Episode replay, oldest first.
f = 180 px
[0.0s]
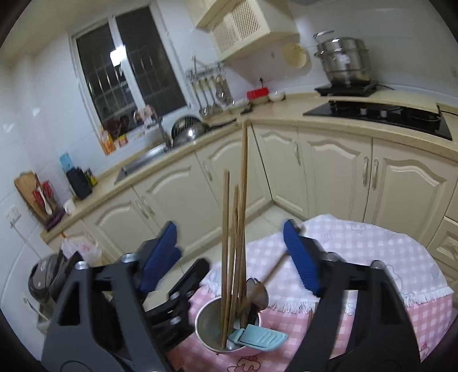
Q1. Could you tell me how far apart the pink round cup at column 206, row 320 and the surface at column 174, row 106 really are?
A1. roughly 166.1 cm

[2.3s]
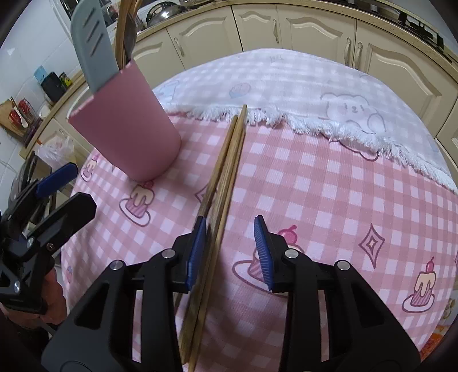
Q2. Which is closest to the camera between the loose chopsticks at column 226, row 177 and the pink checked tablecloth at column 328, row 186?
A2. The pink checked tablecloth is nearer the lens.

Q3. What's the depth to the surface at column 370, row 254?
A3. I'd estimate 9.2 cm.

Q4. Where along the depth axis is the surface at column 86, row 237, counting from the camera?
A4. About 16.2 cm.

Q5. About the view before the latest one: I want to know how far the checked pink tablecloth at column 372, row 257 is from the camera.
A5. The depth is 21.9 cm.

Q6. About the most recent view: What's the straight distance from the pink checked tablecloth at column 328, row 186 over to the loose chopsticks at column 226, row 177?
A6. Straight line: 8.7 cm.

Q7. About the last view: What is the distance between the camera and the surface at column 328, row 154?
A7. About 14.2 cm from the camera.

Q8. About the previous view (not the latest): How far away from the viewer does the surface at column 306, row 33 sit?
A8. 88.1 cm from the camera.

